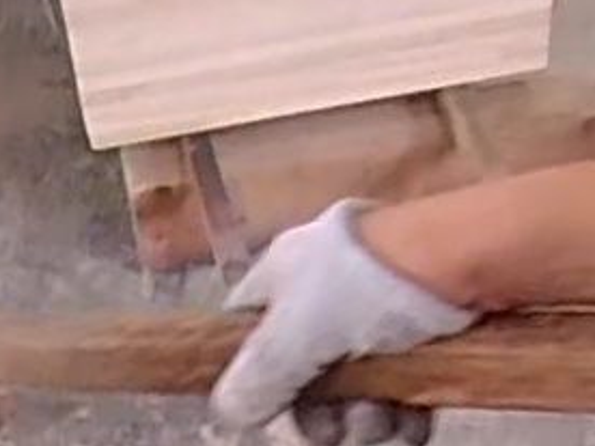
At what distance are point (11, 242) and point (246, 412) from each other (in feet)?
2.30

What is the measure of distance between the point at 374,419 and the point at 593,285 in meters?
0.09

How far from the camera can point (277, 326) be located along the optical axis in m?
0.47

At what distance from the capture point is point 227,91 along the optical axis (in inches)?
41.86

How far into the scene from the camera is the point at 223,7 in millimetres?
1014

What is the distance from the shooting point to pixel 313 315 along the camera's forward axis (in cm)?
45.8

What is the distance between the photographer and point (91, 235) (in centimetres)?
116.6

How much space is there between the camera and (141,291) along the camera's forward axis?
3.663ft

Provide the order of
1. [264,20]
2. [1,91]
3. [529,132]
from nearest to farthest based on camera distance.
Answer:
[264,20], [529,132], [1,91]

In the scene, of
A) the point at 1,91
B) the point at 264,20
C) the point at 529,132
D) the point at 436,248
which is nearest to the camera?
the point at 436,248

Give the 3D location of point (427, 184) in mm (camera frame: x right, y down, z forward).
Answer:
(109, -33, 1095)

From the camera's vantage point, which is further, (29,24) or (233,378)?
(29,24)

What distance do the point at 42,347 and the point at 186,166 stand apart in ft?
1.86

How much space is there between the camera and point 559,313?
462 mm

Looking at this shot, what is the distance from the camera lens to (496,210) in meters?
0.44

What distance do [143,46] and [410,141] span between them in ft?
0.82

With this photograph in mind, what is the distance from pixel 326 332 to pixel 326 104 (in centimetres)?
65.9

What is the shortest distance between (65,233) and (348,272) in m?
0.75

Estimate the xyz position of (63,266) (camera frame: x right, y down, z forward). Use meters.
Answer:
(-0.206, 0.038, 1.137)

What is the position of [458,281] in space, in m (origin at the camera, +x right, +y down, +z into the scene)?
(0.055, 0.020, 0.449)

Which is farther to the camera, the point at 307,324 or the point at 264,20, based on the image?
the point at 264,20

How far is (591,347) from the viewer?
1.463ft

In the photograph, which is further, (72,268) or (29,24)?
(29,24)
